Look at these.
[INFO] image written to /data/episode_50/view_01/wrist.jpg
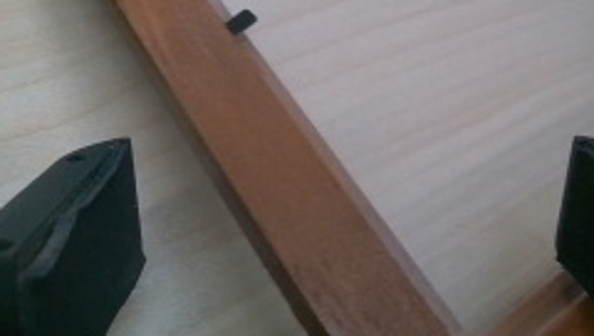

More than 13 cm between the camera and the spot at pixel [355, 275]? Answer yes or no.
no
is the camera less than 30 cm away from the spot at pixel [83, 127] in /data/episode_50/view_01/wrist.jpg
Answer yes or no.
yes
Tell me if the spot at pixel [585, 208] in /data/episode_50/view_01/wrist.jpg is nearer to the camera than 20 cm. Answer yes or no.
yes
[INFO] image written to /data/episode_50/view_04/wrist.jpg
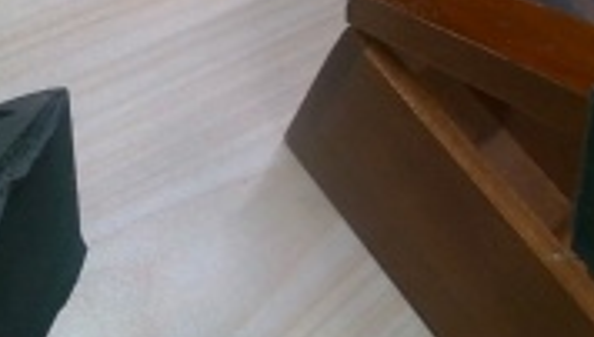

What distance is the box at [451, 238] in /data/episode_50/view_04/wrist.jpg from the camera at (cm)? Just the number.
17.0
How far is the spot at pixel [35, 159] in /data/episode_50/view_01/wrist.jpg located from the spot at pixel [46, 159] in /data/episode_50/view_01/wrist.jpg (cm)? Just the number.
0.2
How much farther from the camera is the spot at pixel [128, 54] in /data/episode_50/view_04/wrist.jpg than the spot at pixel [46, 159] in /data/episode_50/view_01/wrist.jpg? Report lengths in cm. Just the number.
8.4
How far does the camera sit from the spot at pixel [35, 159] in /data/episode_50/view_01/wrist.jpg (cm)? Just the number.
11.9
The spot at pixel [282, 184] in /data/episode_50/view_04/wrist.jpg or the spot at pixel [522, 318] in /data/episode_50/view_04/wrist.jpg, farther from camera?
spot at pixel [282, 184] in /data/episode_50/view_04/wrist.jpg
